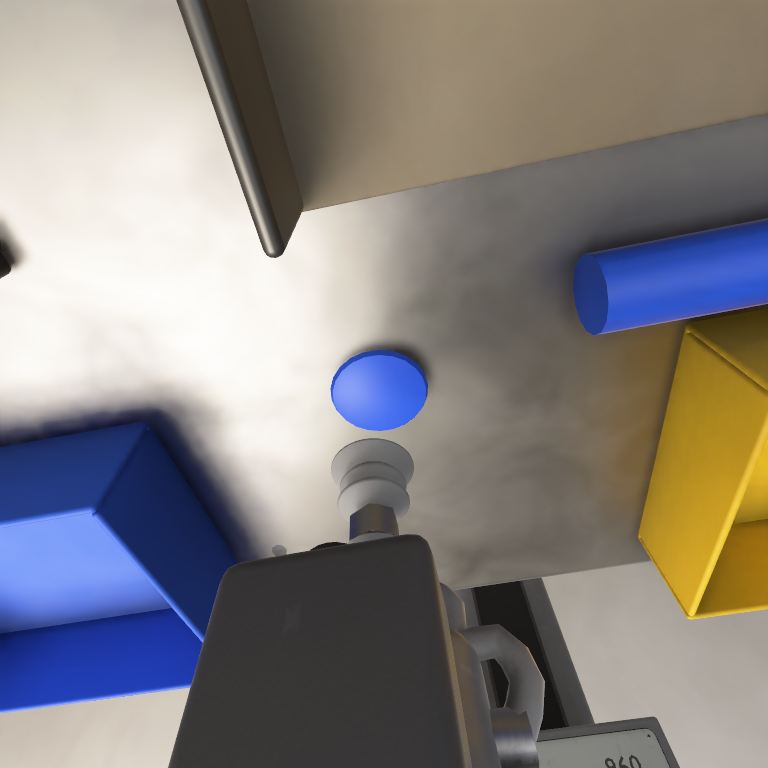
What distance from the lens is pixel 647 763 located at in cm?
45.8

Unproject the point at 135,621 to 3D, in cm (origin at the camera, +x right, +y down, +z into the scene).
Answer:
(-13.9, 13.3, 24.7)

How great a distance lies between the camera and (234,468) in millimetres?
195

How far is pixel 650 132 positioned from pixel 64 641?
35.3 centimetres

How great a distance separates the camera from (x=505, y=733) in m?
0.072

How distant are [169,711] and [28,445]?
1.751 meters

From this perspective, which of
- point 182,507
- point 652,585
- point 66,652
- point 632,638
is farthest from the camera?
point 652,585

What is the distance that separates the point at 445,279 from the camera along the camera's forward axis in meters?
0.150

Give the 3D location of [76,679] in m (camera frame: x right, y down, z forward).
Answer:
(-0.158, 0.152, 0.227)

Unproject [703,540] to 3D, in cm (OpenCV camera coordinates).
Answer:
(12.7, 6.2, 17.6)

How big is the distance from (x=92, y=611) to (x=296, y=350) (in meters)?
0.211

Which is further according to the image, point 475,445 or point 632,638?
point 632,638

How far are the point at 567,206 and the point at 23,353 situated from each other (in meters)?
0.193

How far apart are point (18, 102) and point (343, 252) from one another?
0.306ft

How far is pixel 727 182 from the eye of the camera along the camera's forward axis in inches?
5.35

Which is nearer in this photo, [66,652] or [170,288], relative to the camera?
[170,288]

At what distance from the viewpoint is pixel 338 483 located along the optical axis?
0.437ft

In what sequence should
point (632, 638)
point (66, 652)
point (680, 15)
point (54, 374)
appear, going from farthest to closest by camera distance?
point (632, 638) > point (66, 652) > point (54, 374) > point (680, 15)

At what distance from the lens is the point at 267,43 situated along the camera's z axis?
4.32 inches

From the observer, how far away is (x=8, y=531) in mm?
208

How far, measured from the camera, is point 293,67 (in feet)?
0.369

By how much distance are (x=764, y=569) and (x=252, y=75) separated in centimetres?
28.3

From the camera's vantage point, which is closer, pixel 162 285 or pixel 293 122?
pixel 293 122
